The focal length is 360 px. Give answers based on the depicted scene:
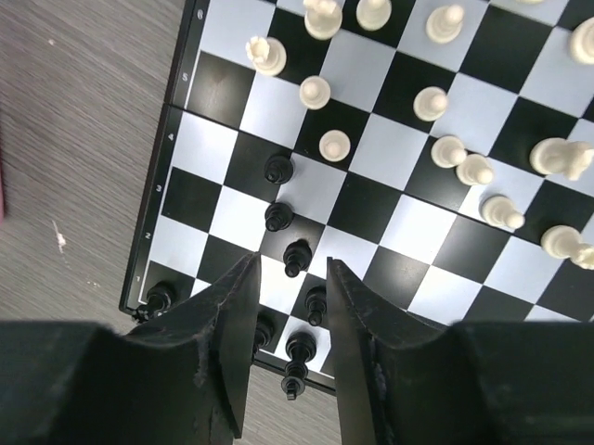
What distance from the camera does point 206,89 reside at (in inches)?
7.59

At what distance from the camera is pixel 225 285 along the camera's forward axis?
0.355 feet

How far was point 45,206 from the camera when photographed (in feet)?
0.80

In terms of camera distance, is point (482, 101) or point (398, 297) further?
point (398, 297)

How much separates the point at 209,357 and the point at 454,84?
17.1cm

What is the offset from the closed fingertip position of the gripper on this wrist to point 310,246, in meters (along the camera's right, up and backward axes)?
(0.010, 0.004, -0.061)

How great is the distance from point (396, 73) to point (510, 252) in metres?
0.11

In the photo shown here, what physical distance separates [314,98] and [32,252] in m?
0.23

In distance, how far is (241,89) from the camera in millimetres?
190

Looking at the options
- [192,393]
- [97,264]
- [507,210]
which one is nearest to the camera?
[192,393]

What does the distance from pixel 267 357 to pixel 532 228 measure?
0.568ft

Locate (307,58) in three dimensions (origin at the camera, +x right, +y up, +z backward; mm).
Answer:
(5, 82, -182)

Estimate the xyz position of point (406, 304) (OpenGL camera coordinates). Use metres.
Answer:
(0.064, -0.048, -0.212)

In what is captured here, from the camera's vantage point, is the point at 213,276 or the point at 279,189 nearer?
the point at 279,189

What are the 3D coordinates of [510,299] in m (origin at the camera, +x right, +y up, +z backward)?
(0.120, -0.044, -0.204)

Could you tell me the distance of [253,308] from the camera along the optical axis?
0.405ft

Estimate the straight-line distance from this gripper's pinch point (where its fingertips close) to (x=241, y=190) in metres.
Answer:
0.07

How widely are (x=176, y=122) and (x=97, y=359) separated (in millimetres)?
185

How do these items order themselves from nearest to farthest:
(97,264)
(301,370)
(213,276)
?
(301,370) → (213,276) → (97,264)

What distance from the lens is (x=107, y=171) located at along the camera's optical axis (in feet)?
0.76

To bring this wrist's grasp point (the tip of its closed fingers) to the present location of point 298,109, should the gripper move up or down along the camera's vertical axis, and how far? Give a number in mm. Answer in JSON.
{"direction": "up", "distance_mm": 77}

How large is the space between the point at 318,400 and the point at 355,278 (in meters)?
0.18

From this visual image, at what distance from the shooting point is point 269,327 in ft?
0.74

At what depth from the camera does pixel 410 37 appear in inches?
6.81

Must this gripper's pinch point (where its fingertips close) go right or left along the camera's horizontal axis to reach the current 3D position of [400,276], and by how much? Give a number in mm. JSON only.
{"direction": "right", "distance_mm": 61}

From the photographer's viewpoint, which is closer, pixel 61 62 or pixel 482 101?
pixel 482 101

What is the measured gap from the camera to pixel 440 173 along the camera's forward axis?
0.19m
